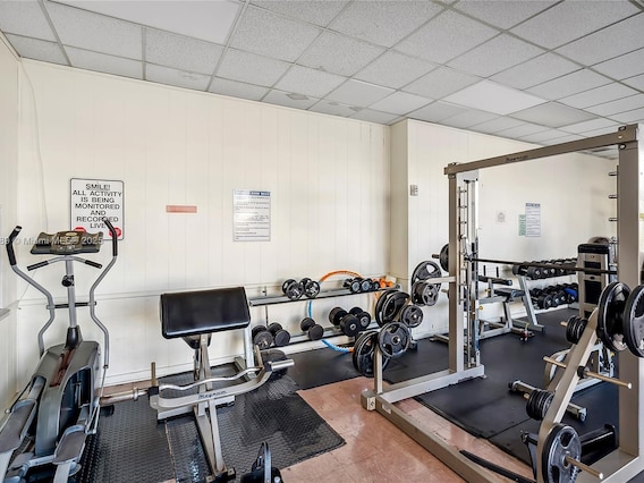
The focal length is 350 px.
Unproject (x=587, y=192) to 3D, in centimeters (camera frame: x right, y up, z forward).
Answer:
(469, 87, 616)

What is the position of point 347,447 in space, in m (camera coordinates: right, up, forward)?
(0.16, -1.30, 2.20)

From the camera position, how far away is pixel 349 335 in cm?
367

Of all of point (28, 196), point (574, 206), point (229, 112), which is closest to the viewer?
point (28, 196)

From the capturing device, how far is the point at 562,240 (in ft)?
19.2

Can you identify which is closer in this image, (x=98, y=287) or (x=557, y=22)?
(x=557, y=22)

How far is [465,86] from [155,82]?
9.39 feet

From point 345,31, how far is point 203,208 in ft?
6.51

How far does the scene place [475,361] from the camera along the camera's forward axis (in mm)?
3251

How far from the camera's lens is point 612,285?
69.3 inches

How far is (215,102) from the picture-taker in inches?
134

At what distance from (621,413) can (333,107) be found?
344cm

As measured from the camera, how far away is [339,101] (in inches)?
143

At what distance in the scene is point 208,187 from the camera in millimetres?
3389

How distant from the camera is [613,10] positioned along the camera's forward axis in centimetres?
216

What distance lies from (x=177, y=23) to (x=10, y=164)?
63.9 inches

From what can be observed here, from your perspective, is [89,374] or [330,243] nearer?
[89,374]

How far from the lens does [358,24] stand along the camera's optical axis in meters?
2.31

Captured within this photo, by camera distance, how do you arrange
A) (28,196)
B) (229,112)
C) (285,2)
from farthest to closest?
(229,112)
(28,196)
(285,2)

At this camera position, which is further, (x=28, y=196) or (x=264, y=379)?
(x=28, y=196)

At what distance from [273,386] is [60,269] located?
2039 mm

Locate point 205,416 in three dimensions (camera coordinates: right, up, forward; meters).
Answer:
(-0.81, -1.22, 2.42)

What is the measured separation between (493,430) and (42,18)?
400cm
